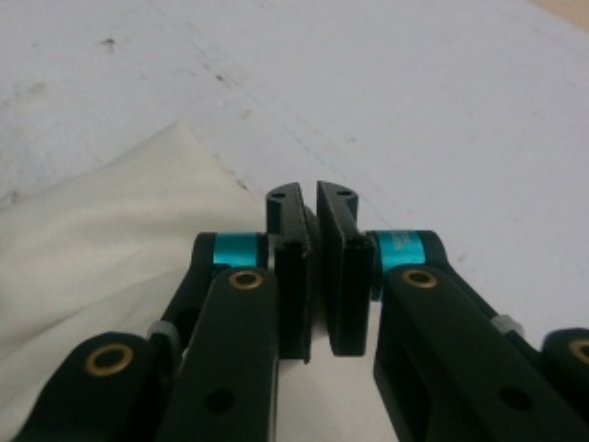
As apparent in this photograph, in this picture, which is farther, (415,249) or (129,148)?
(129,148)

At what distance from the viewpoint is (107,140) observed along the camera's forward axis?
7.49 inches

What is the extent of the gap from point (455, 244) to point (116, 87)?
189 mm

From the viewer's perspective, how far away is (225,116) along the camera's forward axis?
20.5 cm

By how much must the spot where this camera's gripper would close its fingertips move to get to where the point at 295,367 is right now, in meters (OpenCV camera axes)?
(-0.001, 0.046, 0.031)

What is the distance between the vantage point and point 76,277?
0.497ft

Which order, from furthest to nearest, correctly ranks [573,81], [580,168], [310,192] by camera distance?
[573,81] → [580,168] → [310,192]

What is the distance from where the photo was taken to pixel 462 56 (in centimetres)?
24.4

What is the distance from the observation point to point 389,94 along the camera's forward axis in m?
0.22

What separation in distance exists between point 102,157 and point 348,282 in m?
0.15

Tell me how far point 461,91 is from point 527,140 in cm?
4.4

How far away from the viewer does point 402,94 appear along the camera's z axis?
22.3 centimetres

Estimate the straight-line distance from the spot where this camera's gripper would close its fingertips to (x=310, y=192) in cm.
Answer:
7.4

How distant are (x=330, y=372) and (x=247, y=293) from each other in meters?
0.09

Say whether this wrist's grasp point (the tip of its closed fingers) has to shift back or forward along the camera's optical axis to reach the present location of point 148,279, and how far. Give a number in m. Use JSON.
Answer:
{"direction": "forward", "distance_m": 0.045}

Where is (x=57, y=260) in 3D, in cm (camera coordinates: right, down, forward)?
(-9.4, 1.6, 15.3)

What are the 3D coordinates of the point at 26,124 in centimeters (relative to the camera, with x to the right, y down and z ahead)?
(-13.6, -4.9, 19.4)

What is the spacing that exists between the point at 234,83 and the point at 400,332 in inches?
7.25

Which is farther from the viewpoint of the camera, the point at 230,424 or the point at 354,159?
the point at 354,159

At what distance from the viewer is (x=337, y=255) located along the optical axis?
0.285 feet

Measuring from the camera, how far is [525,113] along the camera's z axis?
0.732 feet

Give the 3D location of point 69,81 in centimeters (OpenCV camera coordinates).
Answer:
(-12.4, -7.7, 21.1)

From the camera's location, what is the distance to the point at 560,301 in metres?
0.17

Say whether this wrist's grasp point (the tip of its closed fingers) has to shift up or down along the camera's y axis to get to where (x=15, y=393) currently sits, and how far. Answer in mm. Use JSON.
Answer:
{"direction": "down", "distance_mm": 48}

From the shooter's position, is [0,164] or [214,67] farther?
[214,67]

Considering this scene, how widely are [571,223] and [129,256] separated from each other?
0.20 metres

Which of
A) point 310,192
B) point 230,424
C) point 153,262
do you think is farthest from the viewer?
point 310,192
